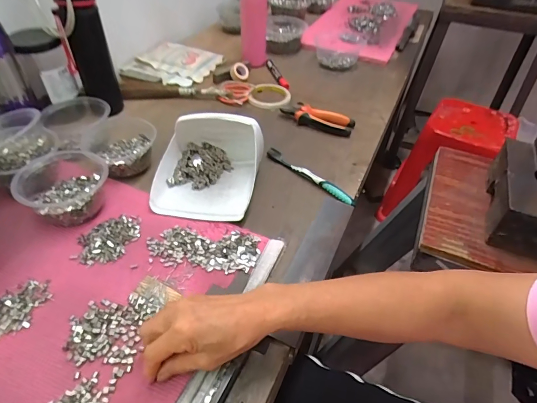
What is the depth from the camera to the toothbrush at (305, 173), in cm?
60.6
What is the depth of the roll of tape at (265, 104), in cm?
81.3
